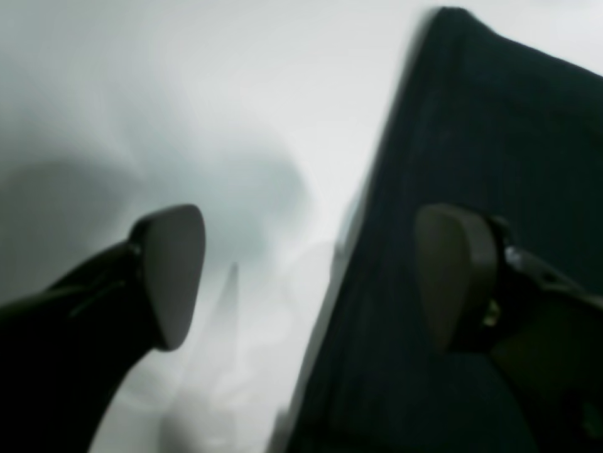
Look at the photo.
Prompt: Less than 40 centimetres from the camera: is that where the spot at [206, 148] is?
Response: yes

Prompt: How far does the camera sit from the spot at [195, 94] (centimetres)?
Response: 16.8 centimetres from the camera.

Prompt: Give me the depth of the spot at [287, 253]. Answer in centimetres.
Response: I'd estimate 16.6 centimetres.

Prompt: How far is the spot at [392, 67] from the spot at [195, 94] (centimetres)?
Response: Roughly 10.2 centimetres in a straight line.

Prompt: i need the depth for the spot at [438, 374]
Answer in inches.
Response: 6.6 inches.

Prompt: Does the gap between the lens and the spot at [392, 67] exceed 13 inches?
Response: no

